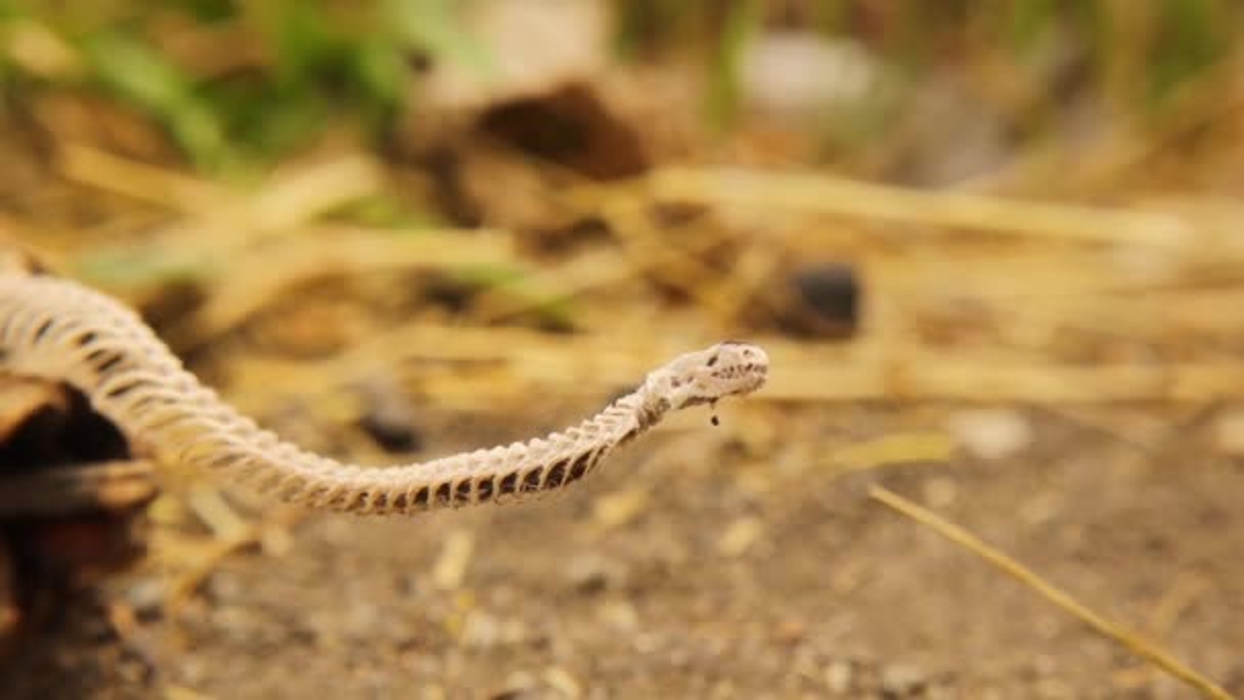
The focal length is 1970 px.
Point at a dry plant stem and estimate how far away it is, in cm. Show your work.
Pixel: (915, 205)
Endpoints: (653, 181), (1189, 230)
Apparent size = sqrt((1189 - 653)^2 + (230 - 181)^2) = 538 px
True size ≈ 10.9 cm
Distance = focal length * true size / apparent size = 1970 * 10.9 / 538 = 39.9 cm
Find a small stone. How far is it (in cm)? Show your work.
Pixel: (991, 432)
Endpoints: (948, 426), (1032, 436)
Apparent size = sqrt((1032 - 948)^2 + (436 - 426)^2) = 85 px
True size ≈ 1.4 cm
Distance = focal length * true size / apparent size = 1970 * 1.4 / 85 = 32.4 cm
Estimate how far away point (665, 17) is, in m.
0.485
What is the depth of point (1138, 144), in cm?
51.1
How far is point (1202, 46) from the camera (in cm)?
50.0
